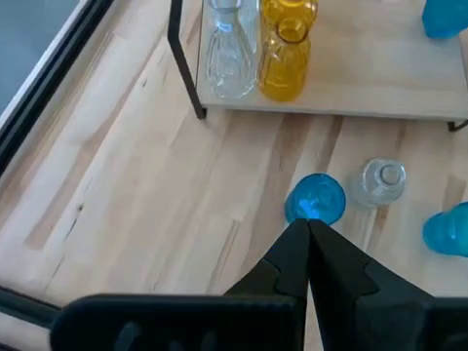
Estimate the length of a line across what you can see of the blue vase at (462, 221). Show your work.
Real size ≈ 6.5 cm
Opposite edges: (462, 203), (462, 255)
Size in pixels = 255 - 203 = 52 px
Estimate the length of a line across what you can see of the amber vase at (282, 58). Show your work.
Real size ≈ 5.7 cm
Opposite edges: (261, 55), (307, 63)
Size in pixels = √((307 - 261)² + (63 - 55)²) = 47 px
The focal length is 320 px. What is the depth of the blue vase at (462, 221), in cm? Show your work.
Depth = focal length · real size / size in pixels = 320 · 6.5 / 52 = 40.0 cm
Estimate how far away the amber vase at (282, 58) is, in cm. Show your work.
Depth = focal length · real size / size in pixels = 320 · 5.7 / 47 = 38.8 cm
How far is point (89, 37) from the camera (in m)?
0.476
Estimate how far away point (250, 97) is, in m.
0.433
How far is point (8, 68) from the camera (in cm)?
132.7
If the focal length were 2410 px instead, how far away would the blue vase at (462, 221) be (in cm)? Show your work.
Depth = focal length · real size / size in pixels = 2410 · 6.5 / 52 = 301.2 cm
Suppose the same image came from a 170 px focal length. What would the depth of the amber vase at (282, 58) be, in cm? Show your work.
Depth = focal length · real size / size in pixels = 170 · 5.7 / 47 = 20.6 cm
